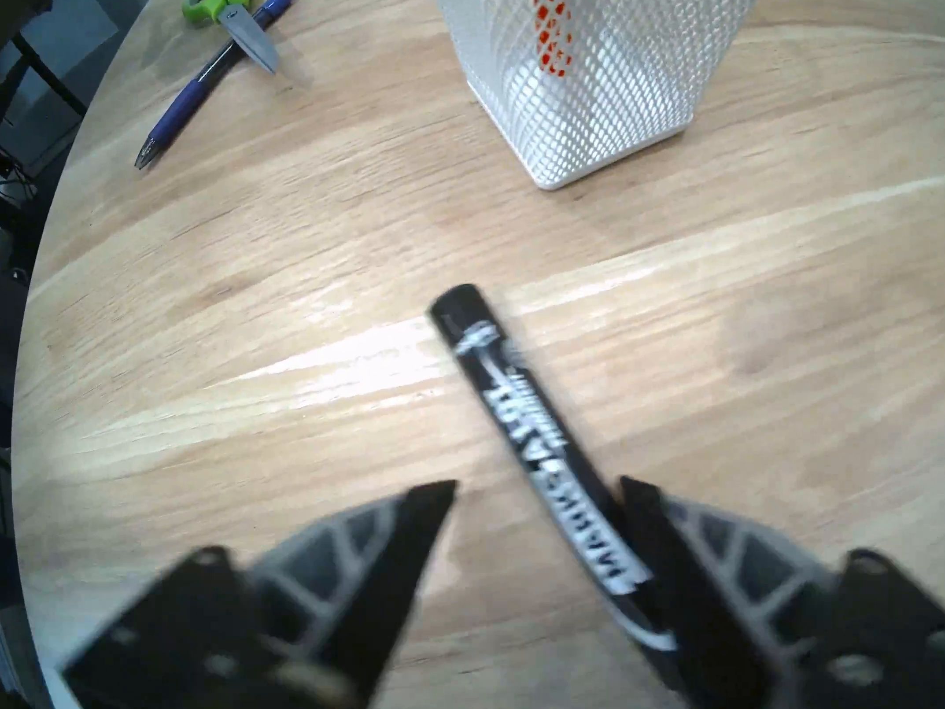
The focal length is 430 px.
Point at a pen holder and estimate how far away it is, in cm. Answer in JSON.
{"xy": [591, 50], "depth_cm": 9.6}
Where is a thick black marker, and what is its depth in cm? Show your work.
Pixel: (579, 502)
Edge pixels: (538, 494), (589, 462)
Apparent size = √((589 - 538)² + (494 - 462)²) = 60 px
True size ≈ 1.6 cm
Distance = focal length × true size / apparent size = 430 × 1.6 / 60 = 11.5 cm
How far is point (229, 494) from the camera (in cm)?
13.6
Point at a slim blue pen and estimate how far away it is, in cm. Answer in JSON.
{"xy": [270, 11], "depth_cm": 19.4}
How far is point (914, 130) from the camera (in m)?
0.158
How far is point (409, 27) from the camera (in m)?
0.187
